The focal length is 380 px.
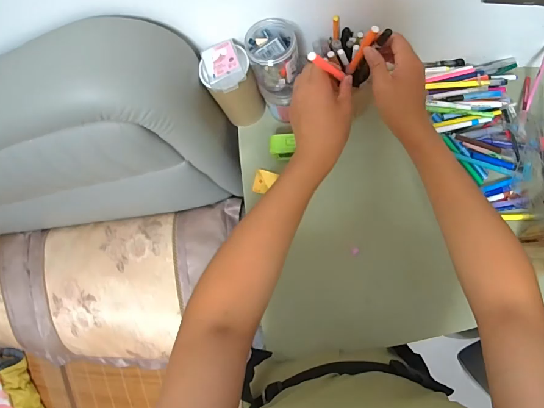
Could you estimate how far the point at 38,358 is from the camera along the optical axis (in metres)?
0.956

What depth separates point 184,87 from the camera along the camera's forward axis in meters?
0.440

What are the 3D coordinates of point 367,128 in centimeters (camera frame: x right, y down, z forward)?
(15.1, -12.1, 58.0)

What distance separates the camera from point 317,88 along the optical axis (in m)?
0.407

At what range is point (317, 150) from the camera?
403 mm

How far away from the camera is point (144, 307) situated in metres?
0.811

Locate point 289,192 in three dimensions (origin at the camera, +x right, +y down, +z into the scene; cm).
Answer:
(1.8, -1.2, 38.4)

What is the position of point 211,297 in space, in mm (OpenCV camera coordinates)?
(-58, 86, 338)

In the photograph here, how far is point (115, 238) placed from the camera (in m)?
0.843

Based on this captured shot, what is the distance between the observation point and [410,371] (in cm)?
43.0

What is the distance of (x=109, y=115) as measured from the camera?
1.253ft

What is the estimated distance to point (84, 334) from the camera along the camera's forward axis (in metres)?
0.842
